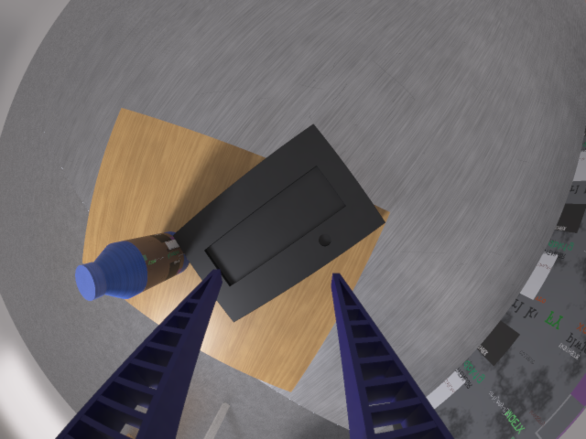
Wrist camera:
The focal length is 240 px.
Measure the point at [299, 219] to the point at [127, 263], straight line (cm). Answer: 16.2 cm
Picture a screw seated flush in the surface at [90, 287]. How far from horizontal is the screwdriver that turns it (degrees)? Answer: 89 deg
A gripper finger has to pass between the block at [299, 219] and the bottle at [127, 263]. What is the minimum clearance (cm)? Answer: 0.7 cm
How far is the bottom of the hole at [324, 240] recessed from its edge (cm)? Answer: 0.4 cm
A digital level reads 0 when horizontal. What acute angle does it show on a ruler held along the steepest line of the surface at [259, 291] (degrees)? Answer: 0 deg
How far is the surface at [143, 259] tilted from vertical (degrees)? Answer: 0 deg
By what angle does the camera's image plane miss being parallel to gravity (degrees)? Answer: 82 deg
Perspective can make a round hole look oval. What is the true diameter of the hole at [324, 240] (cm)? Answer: 1.2 cm
